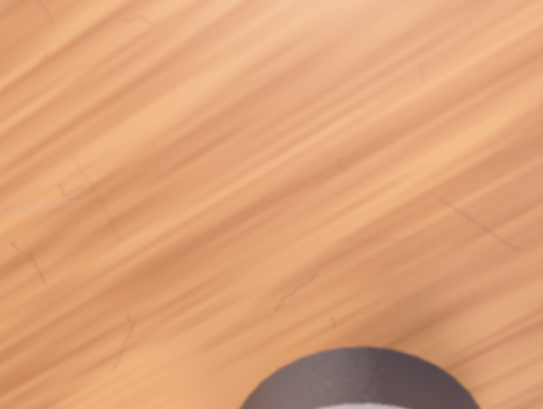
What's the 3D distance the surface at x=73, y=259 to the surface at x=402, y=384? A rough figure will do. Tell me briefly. Just about 7 cm.
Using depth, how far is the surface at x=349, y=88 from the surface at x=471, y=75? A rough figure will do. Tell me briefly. roughly 2 cm
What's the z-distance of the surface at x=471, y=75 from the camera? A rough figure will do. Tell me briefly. It's roughly 15 cm from the lens.
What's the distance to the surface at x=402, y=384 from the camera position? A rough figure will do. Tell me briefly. The surface at x=402, y=384 sits about 16 cm away.
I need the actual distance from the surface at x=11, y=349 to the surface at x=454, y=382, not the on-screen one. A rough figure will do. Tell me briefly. approx 9 cm
